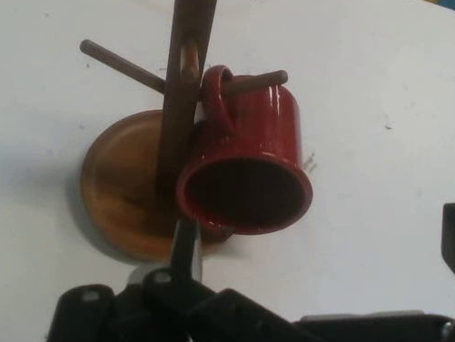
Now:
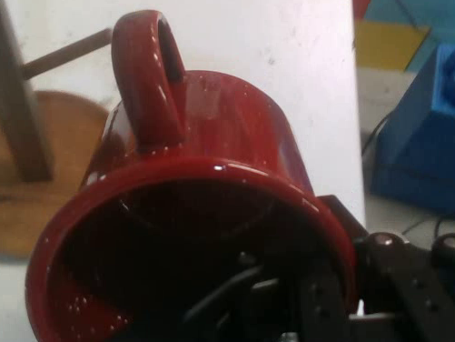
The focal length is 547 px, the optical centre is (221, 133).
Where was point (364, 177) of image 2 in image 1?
hidden
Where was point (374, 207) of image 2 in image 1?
hidden
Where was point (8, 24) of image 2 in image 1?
[203, 51]
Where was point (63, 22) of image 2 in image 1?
hidden
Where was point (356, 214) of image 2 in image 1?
[454, 291]
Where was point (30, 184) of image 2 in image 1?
[158, 193]
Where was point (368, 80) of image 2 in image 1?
hidden
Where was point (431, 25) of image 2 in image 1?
out of view
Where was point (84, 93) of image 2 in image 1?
hidden
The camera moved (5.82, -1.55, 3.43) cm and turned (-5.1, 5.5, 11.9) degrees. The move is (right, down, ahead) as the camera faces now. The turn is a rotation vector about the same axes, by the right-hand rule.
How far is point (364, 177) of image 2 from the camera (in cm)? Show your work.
Same point in image 1: hidden, so can't triangulate
Depth by eye ≈ 114.8 cm
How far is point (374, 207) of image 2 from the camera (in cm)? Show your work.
Same point in image 1: hidden, so can't triangulate
Depth by eye ≈ 111.2 cm
